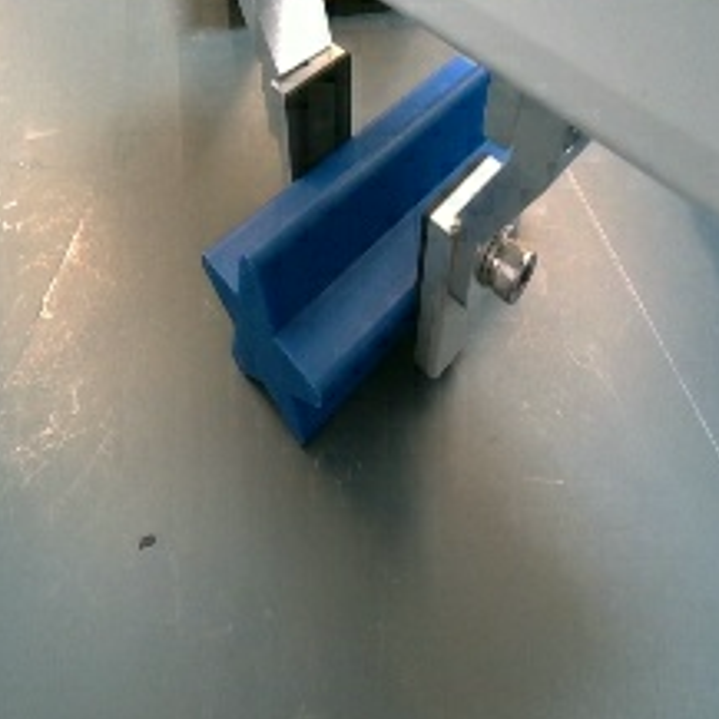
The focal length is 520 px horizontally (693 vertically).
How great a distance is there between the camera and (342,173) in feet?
0.45

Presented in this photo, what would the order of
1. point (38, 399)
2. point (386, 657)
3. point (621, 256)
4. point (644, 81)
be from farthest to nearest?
1. point (621, 256)
2. point (38, 399)
3. point (386, 657)
4. point (644, 81)

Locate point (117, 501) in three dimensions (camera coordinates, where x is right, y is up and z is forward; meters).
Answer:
(-0.059, -0.026, 0.125)

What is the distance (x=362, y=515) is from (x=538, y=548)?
4.3cm

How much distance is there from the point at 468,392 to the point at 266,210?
6.6 centimetres

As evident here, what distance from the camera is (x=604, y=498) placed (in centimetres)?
13.1

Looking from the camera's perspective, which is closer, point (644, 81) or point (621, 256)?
point (644, 81)

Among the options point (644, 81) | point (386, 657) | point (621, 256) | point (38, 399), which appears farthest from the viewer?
point (621, 256)

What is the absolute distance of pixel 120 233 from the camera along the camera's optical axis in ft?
0.54

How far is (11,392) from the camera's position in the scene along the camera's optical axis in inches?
5.41

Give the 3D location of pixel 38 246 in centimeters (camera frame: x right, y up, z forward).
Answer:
(-10.2, 2.7, 16.1)

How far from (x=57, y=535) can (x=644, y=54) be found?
13.4 centimetres

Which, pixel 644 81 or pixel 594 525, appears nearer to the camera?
pixel 644 81

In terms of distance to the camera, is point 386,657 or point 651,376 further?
point 651,376

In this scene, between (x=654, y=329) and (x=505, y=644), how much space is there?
0.09m

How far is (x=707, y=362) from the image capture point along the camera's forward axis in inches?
5.99

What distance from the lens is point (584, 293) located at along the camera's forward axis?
0.16m

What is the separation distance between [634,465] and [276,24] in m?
0.13

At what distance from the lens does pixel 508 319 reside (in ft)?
0.51

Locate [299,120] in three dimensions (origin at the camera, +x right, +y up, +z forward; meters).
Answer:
(-0.016, 0.048, 0.140)

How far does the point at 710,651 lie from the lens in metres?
0.12

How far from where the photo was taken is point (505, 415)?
0.461ft

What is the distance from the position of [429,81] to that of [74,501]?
0.14 meters
